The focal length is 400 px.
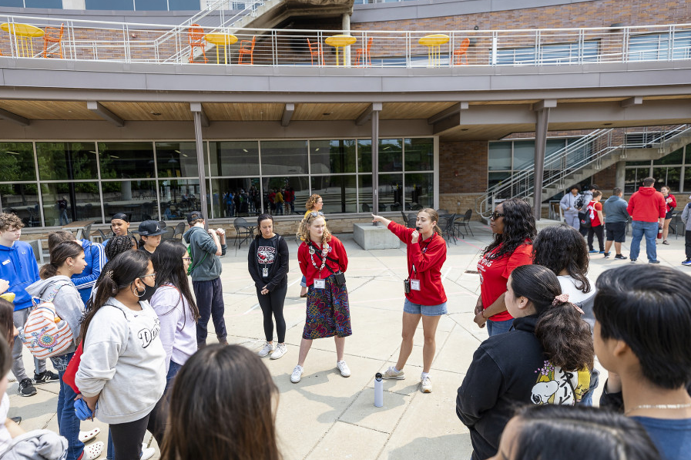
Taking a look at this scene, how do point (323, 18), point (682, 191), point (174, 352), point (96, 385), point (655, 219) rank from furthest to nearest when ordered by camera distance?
1. point (682, 191)
2. point (323, 18)
3. point (655, 219)
4. point (174, 352)
5. point (96, 385)

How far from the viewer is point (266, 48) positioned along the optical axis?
47.4 feet

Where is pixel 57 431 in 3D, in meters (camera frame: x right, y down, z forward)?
(-2.44, 1.70, 3.26)

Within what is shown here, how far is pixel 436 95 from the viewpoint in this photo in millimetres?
11249

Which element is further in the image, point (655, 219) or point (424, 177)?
point (424, 177)

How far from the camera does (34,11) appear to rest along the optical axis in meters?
13.6

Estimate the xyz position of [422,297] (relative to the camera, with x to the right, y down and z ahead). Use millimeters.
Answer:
(704, 627, 3716)

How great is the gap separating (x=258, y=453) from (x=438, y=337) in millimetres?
4380

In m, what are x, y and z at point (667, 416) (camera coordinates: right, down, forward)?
(0.88, 0.51, 1.13)

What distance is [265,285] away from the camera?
4.51 meters

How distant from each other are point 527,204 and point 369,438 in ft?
7.30

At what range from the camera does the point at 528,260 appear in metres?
3.01

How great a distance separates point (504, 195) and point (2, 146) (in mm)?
18419

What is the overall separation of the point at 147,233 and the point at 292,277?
14.7 feet

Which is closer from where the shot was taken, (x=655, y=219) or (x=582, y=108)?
(x=655, y=219)

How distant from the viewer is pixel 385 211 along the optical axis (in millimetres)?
15062

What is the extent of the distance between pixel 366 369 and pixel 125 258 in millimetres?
2917

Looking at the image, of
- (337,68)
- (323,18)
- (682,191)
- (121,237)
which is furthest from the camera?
(682,191)

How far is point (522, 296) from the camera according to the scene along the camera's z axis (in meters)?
1.97

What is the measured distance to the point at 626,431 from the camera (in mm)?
796

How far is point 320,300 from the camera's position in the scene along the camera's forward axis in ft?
13.6

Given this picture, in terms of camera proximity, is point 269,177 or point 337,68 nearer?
point 337,68

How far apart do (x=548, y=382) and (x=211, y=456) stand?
57.3 inches
